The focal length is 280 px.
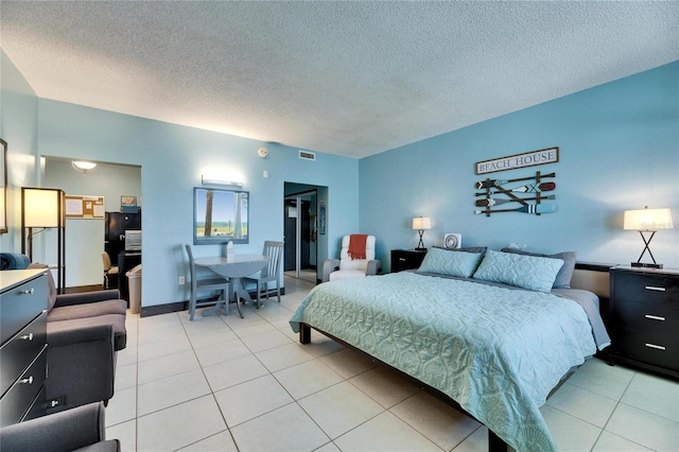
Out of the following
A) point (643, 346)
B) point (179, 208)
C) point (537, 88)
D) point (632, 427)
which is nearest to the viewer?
point (632, 427)

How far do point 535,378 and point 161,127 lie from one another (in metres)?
4.47

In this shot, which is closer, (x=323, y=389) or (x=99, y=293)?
(x=323, y=389)

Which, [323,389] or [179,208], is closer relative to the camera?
[323,389]

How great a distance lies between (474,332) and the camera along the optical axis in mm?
1507

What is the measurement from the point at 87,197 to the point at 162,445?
508 centimetres

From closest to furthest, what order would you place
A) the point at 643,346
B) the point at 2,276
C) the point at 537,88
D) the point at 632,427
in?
the point at 2,276 → the point at 632,427 → the point at 643,346 → the point at 537,88

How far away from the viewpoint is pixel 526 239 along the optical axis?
10.7ft

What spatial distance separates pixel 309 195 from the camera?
665 cm

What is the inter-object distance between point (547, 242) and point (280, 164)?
3.81 metres

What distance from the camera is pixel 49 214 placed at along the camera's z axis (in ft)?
8.38

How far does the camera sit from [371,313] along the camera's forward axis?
206 centimetres

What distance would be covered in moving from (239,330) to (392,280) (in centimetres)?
177

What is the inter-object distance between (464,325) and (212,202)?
11.9 ft

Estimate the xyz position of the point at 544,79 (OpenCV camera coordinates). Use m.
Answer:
(1.92, -1.37, 2.61)

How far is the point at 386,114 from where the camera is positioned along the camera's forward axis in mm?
3396

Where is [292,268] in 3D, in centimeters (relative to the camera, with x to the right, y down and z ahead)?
(-119, 109, 705)

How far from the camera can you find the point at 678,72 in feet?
7.68

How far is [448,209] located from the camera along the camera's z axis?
407 cm

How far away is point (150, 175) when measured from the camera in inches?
139

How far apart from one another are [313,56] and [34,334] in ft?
7.90

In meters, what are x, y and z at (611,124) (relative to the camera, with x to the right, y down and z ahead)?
(2.61, -0.97, 2.68)

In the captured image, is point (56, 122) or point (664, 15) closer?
point (664, 15)
